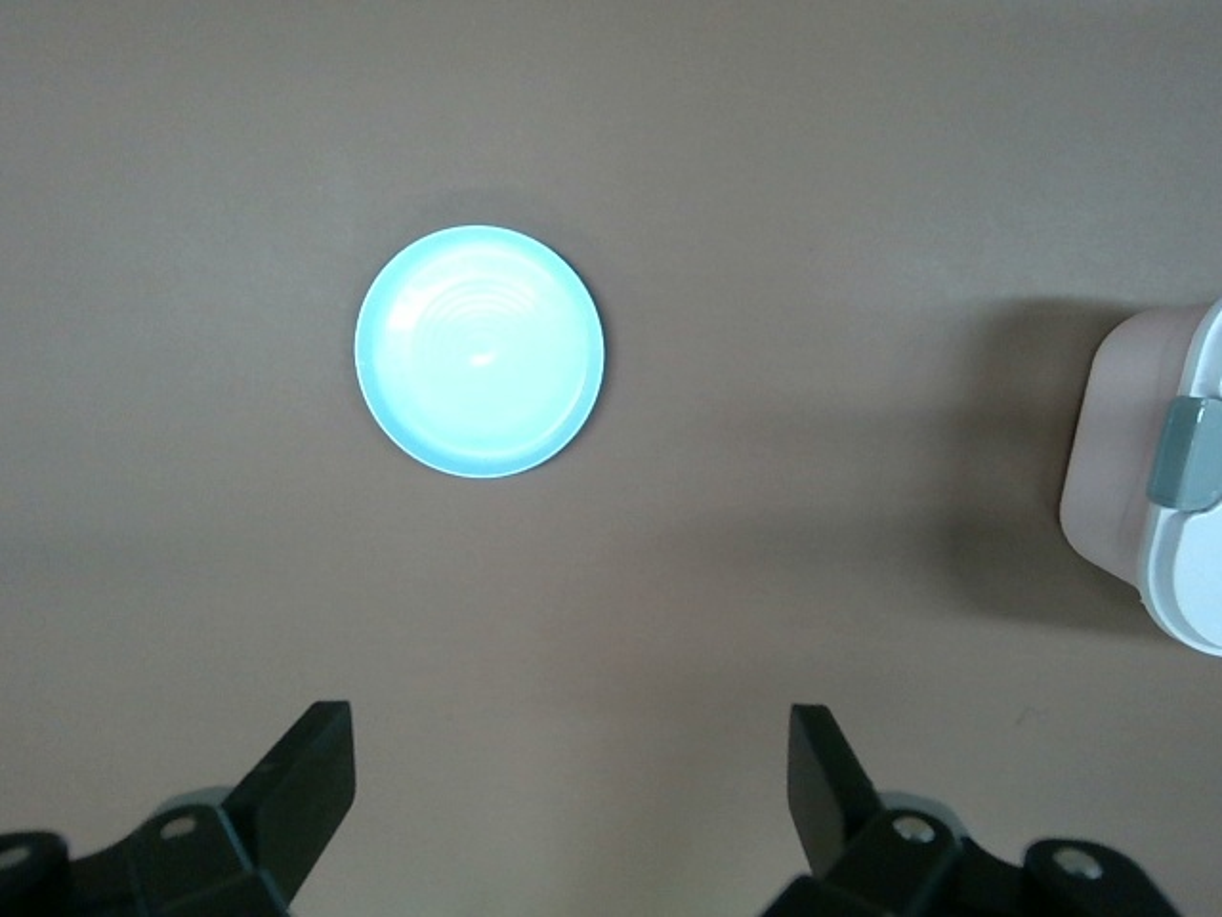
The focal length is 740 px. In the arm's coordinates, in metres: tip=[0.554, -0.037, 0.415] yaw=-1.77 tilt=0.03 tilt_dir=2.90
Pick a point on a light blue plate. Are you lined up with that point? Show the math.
Light blue plate: pixel (478, 325)
Where the gripper would land: (605, 480)
Offset right in the image ~ -0.093 m
Offset up in the image ~ 0.121 m
Image right, in the arm's axes = (cos(yaw), sin(yaw)) = (cos(-1.77), sin(-1.77)) = (-0.198, -0.980)
Image up, in the arm's axes = (-sin(yaw), cos(yaw)) = (0.980, -0.198)
Move = offset right * image right + offset up * image up = -0.093 * (-0.198, -0.980) + 0.121 * (0.980, -0.198) = (0.137, 0.067) m
Target = tip + move = (0.554, -0.037) + (0.137, 0.067) = (0.691, 0.030) m
Length of the move = sqrt(0.137**2 + 0.067**2) = 0.153 m
Lined up (within 0.02 m)? 0.153 >= 0.02, so no
